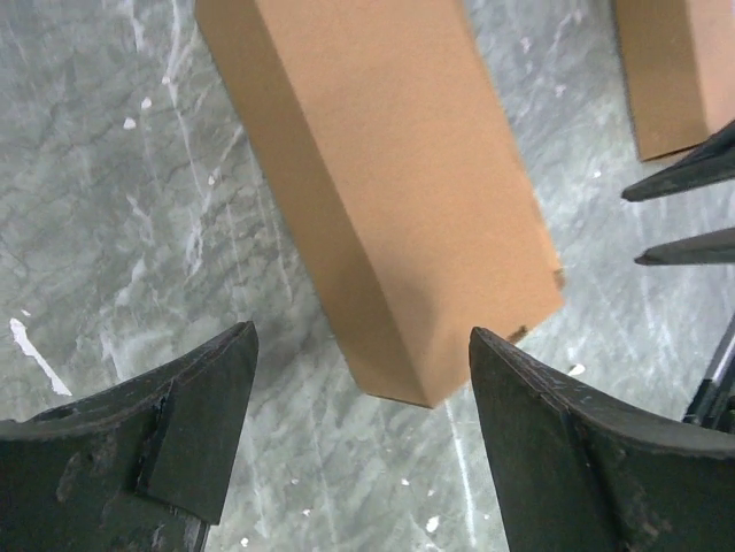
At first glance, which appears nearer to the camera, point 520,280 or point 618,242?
point 520,280

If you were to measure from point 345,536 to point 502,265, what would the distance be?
139 millimetres

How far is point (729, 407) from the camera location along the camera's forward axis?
0.399m

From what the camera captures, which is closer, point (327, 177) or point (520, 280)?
point (327, 177)

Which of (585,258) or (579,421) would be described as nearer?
(579,421)

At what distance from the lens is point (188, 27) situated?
185mm

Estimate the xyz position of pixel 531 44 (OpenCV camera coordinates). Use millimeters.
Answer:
(113, -161, 306)

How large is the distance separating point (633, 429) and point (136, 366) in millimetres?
157

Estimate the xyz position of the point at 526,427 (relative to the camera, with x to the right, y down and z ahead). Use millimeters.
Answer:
(33, 31, 93)

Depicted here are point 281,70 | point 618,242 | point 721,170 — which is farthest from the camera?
point 618,242

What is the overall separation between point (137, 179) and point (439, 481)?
0.647 ft

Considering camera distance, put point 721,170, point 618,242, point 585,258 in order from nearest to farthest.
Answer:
1. point 721,170
2. point 585,258
3. point 618,242

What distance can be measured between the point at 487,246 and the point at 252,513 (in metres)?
0.145

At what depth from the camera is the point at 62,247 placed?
155 millimetres

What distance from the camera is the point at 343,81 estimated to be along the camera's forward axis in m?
0.159

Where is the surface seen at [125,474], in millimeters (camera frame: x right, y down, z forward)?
(-35, 29, 65)

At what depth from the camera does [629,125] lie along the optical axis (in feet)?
1.195

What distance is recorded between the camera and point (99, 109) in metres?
0.165

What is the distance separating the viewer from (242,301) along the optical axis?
0.186m

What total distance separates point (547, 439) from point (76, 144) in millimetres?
176

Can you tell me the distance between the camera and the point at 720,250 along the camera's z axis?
0.584 feet

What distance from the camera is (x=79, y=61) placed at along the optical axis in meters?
0.163

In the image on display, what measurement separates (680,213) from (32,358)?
18.51 inches
